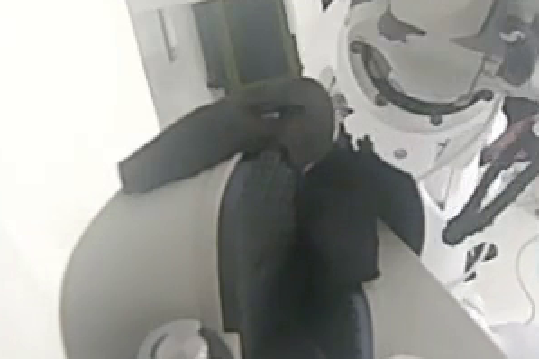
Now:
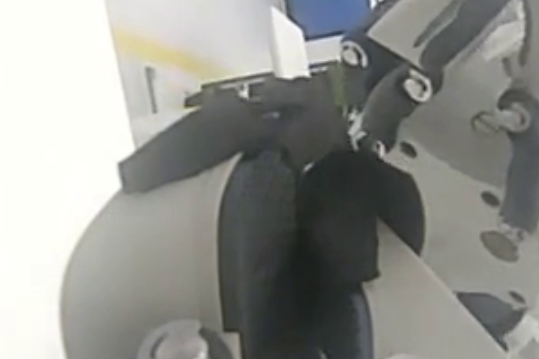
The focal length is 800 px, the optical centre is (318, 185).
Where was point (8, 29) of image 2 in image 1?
out of view
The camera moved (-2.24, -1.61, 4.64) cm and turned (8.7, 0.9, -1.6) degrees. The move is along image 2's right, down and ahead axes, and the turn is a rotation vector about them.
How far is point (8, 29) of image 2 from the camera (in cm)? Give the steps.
Same point in image 1: out of view, so can't triangulate
Depth ≈ 63.5 cm
